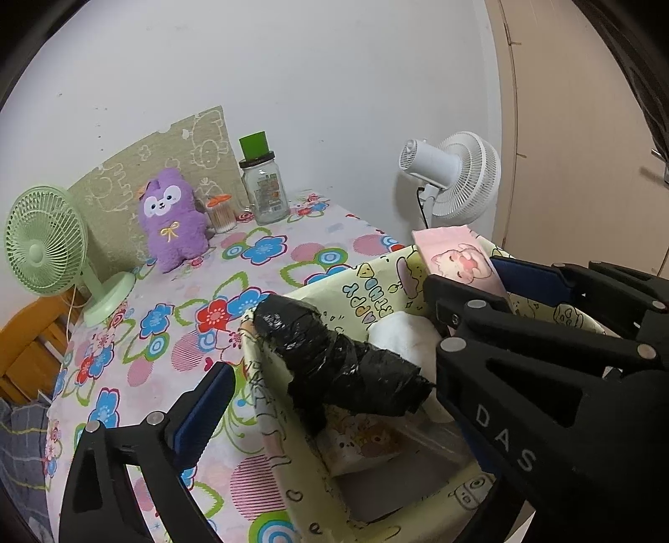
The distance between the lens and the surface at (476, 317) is 7.3 cm.
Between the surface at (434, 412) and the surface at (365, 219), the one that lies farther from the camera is the surface at (365, 219).
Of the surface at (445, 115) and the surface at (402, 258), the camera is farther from the surface at (445, 115).
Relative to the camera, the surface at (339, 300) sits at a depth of 17.6 cm.
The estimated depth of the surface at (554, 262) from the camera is 80.1 cm.
